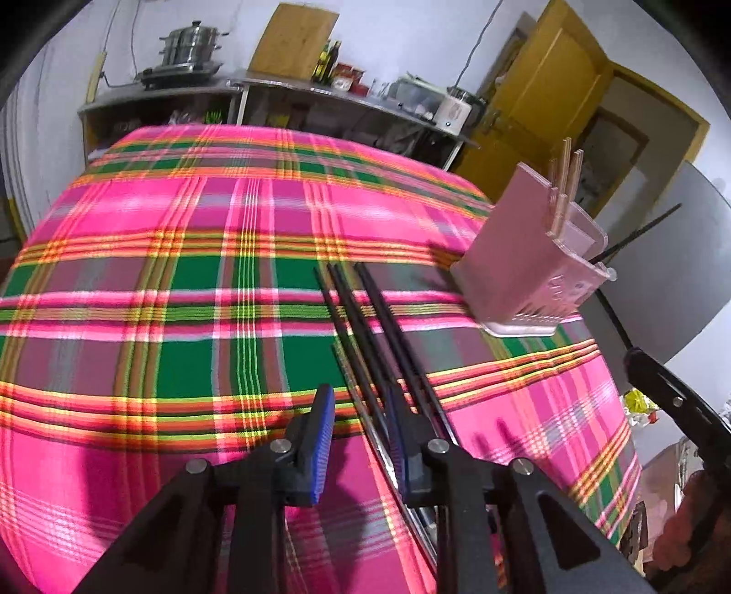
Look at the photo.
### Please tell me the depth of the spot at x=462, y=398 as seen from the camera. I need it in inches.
~7.6 in

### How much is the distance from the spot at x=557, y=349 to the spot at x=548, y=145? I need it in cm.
~180.3 cm

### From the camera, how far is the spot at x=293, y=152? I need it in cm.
~35.6 cm

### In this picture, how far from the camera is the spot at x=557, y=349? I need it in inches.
~11.2 in

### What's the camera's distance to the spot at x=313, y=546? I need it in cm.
~10.6 cm

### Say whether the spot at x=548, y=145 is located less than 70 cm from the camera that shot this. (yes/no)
No

